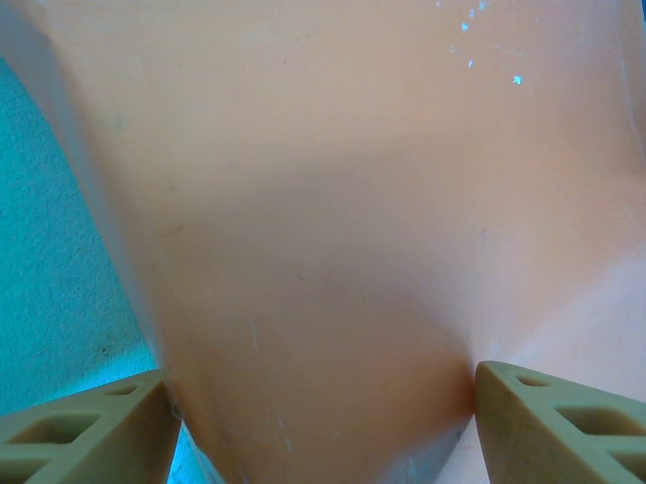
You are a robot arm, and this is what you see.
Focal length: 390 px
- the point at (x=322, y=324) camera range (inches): 3.6
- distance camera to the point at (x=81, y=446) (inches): 2.4
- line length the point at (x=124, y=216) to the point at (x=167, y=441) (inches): 2.0
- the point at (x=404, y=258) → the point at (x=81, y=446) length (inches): 3.0
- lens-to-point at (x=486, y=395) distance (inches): 3.4
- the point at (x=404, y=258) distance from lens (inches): 3.9
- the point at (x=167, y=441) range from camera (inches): 3.4
